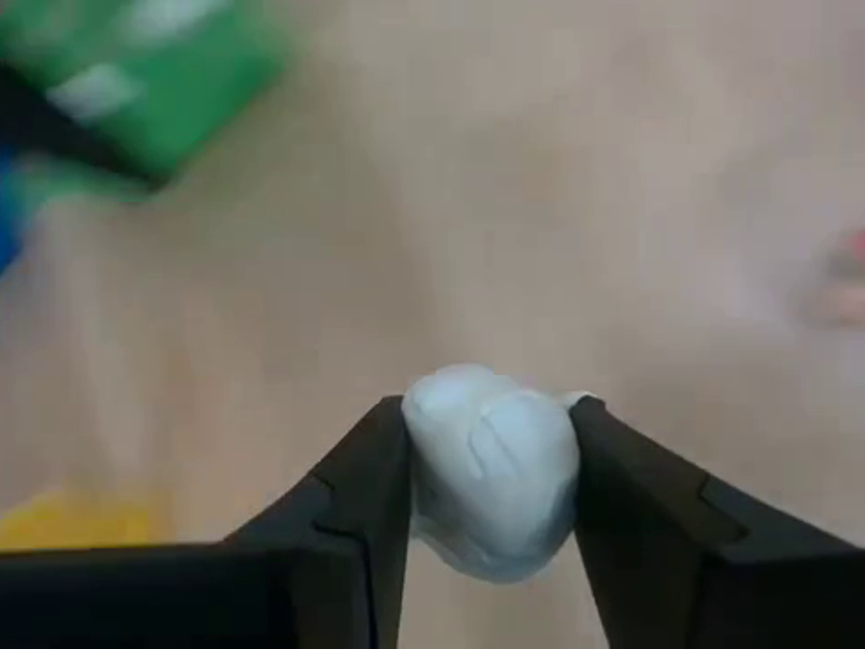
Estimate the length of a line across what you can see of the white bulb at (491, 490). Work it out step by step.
Physical size ≈ 3.5 cm
Edges: (491, 368), (491, 581)
Apparent size = 581 - 368 = 213 px
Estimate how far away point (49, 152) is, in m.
0.139
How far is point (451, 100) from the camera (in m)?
0.259
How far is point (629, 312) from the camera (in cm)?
22.2
